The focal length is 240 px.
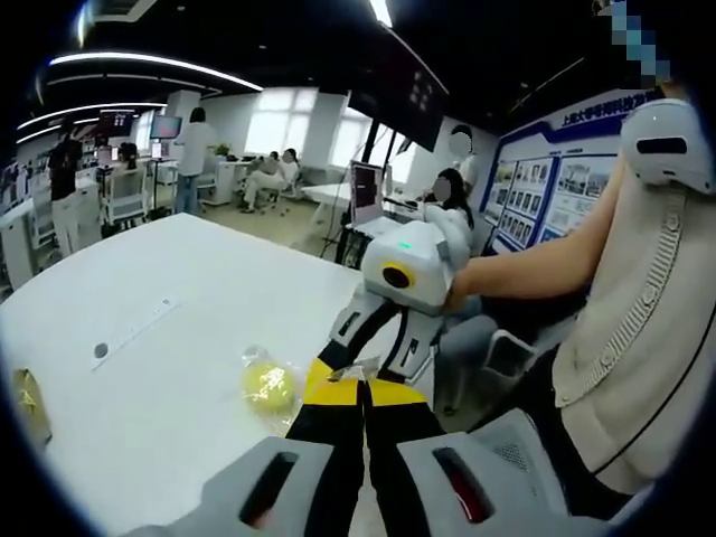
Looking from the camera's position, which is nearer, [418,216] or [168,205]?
[418,216]

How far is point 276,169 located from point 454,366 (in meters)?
3.855

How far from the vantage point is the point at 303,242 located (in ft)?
9.608

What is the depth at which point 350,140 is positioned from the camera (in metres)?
4.314

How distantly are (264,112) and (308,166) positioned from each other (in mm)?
1817

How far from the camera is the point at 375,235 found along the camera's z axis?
84.3 cm

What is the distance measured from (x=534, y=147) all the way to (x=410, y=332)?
3.275 m

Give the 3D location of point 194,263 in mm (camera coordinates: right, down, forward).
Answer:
(-503, -16, 576)

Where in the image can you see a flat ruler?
(134, 333)

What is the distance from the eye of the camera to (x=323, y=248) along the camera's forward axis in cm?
288.7

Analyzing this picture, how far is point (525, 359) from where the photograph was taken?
91.3cm

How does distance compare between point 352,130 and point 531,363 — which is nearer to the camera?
point 531,363

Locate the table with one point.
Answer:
(168, 425)

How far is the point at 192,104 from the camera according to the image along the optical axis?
12.091ft

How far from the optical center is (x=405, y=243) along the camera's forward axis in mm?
173

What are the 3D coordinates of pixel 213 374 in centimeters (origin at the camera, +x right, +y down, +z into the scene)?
(-25.2, 17.8, 31.2)

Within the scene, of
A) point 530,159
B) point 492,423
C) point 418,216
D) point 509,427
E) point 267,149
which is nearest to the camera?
point 509,427

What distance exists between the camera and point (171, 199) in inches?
122.74

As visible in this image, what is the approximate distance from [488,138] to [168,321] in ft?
16.377
